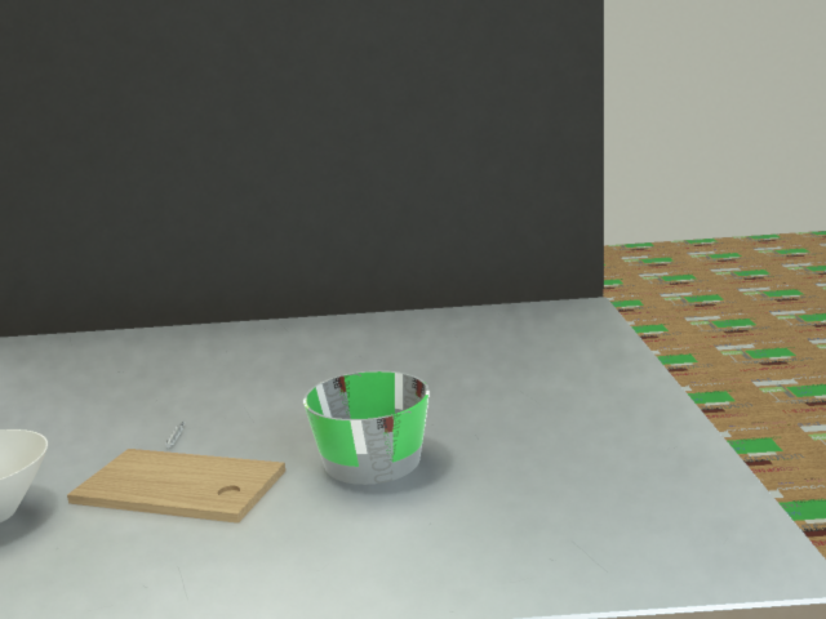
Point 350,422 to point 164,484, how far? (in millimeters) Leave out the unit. 164
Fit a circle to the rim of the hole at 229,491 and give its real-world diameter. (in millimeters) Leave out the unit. 18
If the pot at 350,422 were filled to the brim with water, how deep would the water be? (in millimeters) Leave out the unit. 57
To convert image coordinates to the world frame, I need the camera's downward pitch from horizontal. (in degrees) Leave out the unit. 17
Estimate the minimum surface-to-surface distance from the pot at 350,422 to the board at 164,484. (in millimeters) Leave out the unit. 30
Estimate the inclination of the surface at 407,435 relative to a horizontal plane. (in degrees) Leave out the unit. 79
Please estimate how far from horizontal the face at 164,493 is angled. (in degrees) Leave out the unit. 0
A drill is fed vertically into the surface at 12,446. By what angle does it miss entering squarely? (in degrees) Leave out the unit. 58
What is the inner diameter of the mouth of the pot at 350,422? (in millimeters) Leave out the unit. 99
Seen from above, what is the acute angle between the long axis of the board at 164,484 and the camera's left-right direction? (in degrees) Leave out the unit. 17
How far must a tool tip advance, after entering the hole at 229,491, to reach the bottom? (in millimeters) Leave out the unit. 4
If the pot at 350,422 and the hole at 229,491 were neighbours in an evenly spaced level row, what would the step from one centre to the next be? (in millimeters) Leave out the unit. 122
